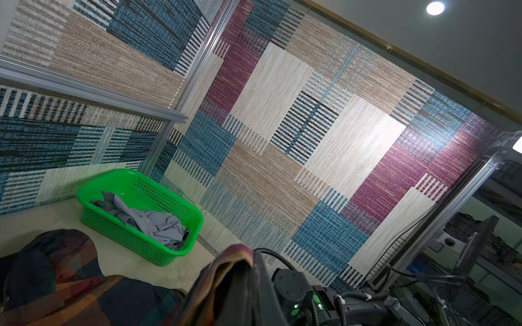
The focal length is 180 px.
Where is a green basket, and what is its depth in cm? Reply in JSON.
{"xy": [144, 195], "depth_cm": 77.0}
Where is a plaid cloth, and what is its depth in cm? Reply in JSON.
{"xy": [58, 290], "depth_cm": 38.7}
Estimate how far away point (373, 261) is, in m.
0.68
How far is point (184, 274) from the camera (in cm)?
61.7
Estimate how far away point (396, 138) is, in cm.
62.2
